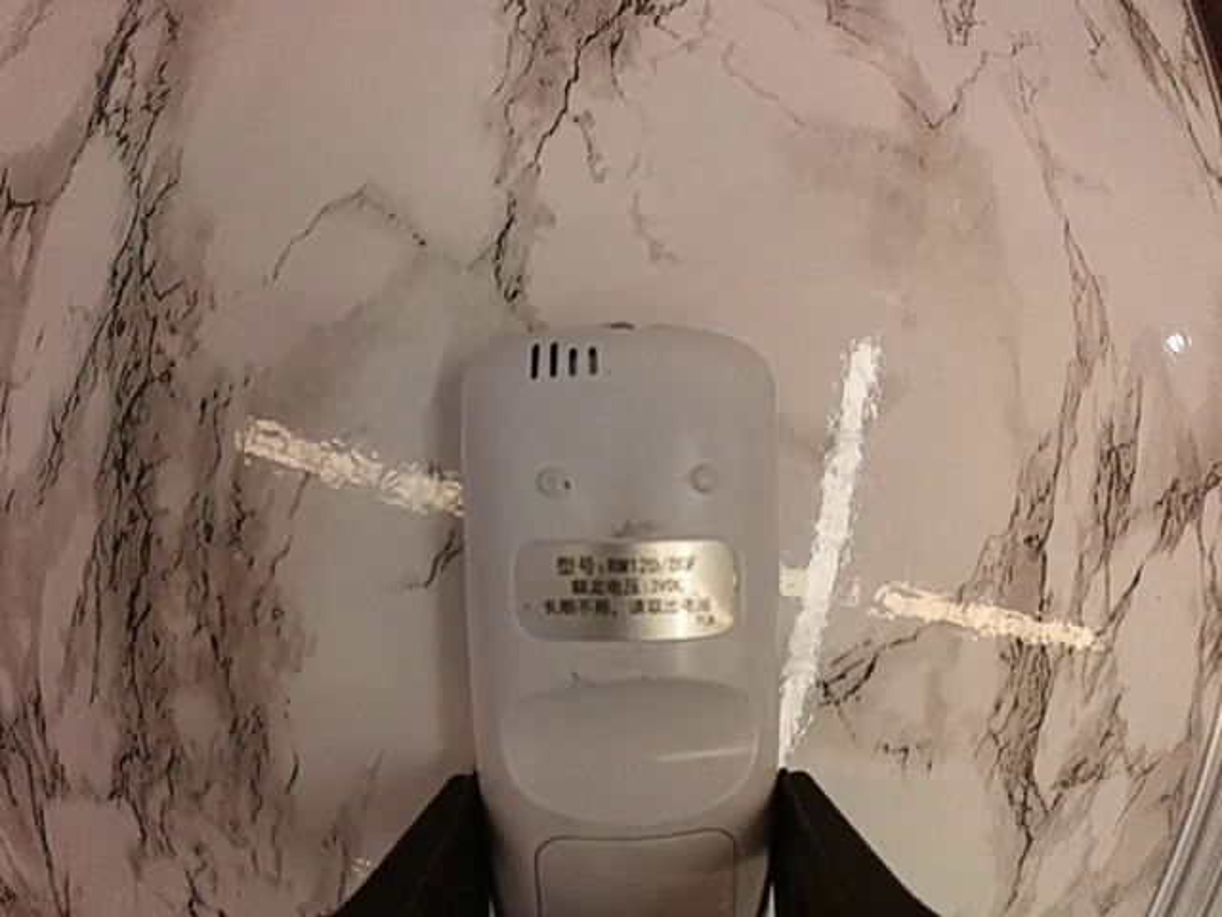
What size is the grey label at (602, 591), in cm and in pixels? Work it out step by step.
Physical size ≈ 2.8 cm
Edges: (516, 591), (737, 591)
Size in pixels = 737 - 516 = 221 px
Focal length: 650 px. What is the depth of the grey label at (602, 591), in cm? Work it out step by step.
Depth = focal length × physical size / size in pixels = 650 × 2.8 / 221 = 8.2 cm
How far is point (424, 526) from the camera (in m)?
0.10
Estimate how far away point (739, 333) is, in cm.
10.7
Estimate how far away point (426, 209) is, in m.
0.10
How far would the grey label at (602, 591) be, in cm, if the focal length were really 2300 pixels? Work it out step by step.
Depth = focal length × physical size / size in pixels = 2300 × 2.8 / 221 = 29.1 cm
